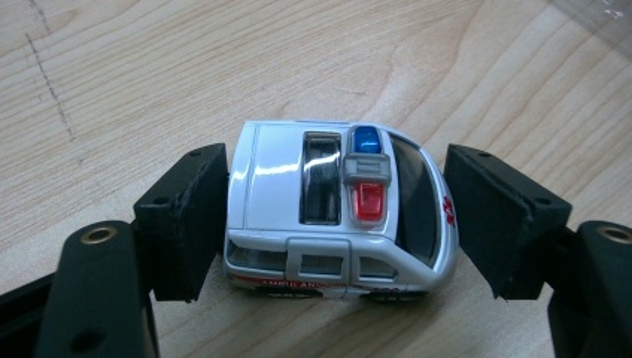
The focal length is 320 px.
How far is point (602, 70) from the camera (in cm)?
13.2
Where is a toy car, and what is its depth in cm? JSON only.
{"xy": [340, 220], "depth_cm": 7.8}
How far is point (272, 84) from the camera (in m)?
0.127
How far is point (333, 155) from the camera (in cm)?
8.7
